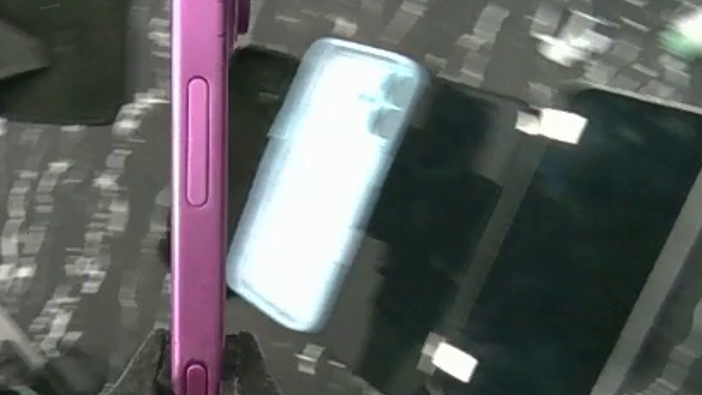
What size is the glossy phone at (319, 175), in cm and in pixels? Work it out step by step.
Real size: about 15.3 cm
Edge pixels: (262, 309), (374, 49)
Size in pixels = sqrt((374 - 262)^2 + (309 - 49)^2) = 283 px
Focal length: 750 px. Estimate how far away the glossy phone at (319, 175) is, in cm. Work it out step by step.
Distance from the camera = focal length * real size / size in pixels = 750 * 15.3 / 283 = 40.5 cm
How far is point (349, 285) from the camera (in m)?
0.379
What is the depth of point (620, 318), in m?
0.281
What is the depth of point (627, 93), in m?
0.292
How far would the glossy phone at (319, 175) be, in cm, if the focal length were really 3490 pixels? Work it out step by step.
Distance from the camera = focal length * real size / size in pixels = 3490 * 15.3 / 283 = 188.7 cm
